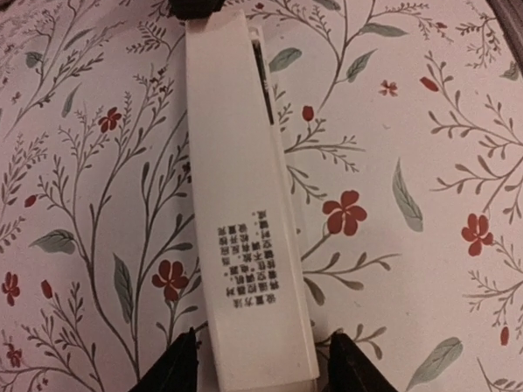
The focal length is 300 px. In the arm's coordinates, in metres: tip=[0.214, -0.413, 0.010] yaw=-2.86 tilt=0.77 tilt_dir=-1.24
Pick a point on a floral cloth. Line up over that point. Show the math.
Floral cloth: at (415, 170)
Going straight down, the gripper lands at: (263, 347)
Gap right in the picture ≈ 0.065 m
Gap up in the picture ≈ 0.068 m
Picture right, in the arm's axes = (cos(yaw), sin(yaw)) = (cos(-2.86), sin(-2.86)) = (-0.961, -0.278)
Picture up, in the arm's axes = (-sin(yaw), cos(yaw)) = (0.278, -0.961)
Move = gap right × picture right + gap up × picture up = 0.065 × (-0.961, -0.278) + 0.068 × (0.278, -0.961) = (-0.044, -0.083) m
Target = tip + move = (0.214, -0.413) + (-0.044, -0.083) = (0.170, -0.496) m
Distance to move = √((-0.044)² + (-0.083)²) = 0.094 m
Lined up already (within 0.02 m)? 0.094 ≥ 0.02, so no
